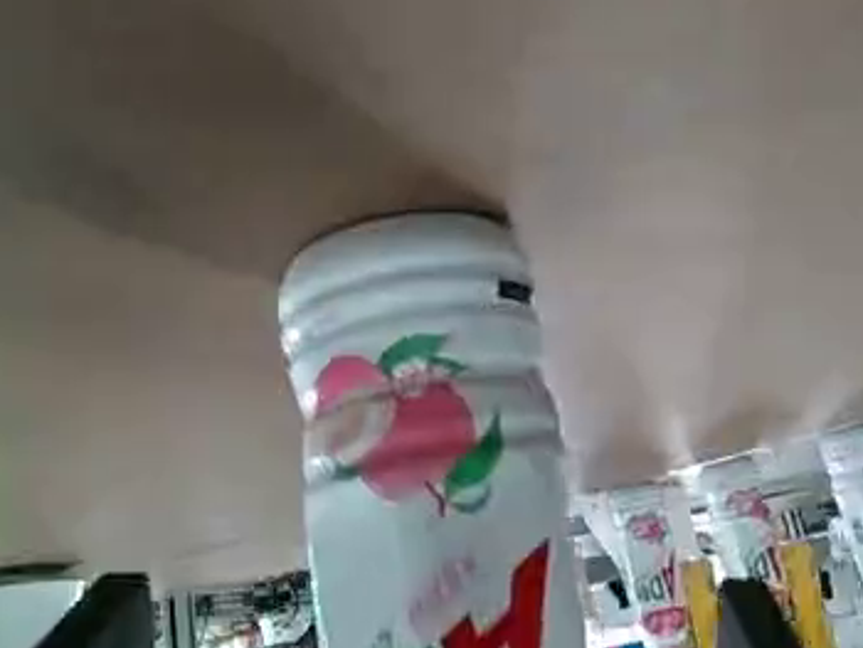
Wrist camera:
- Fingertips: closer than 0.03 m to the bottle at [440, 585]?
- No
